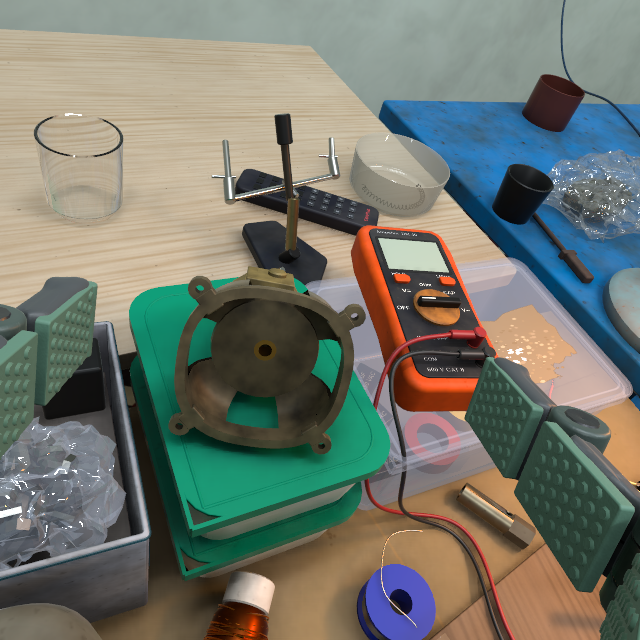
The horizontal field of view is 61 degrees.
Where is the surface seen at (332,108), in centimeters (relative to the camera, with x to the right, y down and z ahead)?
(1.9, -32.9, 84.4)

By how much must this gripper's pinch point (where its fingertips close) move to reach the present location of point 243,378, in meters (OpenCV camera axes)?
(-0.040, 0.023, 0.172)

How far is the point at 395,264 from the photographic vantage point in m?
0.463

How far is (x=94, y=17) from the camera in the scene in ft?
3.318

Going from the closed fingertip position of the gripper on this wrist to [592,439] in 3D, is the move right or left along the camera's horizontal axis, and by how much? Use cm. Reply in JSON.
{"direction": "right", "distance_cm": 7.8}

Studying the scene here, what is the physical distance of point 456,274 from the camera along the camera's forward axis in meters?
0.478

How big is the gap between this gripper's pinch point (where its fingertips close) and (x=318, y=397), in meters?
0.179

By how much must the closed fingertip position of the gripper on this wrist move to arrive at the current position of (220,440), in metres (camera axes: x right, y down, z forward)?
(-0.053, 0.060, 0.163)

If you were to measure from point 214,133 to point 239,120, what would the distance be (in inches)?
2.23

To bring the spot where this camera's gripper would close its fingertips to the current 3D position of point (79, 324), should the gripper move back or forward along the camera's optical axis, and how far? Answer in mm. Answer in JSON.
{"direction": "back", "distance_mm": 18}

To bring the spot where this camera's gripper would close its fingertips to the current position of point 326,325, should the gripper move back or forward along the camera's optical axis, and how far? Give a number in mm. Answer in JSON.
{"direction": "forward", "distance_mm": 163}

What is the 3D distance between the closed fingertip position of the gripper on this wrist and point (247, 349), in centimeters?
16.9

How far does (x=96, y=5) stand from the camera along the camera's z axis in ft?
3.276

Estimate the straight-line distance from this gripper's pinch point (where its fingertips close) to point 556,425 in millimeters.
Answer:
76

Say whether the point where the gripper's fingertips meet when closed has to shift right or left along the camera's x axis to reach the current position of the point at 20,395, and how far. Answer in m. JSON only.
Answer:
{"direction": "left", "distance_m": 0.059}

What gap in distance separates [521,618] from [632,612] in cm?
40.2

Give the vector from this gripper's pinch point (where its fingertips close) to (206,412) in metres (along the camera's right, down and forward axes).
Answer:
(-0.060, 0.042, 0.156)

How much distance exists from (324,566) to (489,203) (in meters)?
0.576

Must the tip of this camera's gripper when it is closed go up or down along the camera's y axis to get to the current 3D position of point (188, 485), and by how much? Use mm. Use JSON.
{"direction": "down", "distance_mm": 81}

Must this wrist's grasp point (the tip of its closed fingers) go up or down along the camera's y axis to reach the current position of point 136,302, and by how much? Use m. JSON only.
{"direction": "up", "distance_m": 0.026}
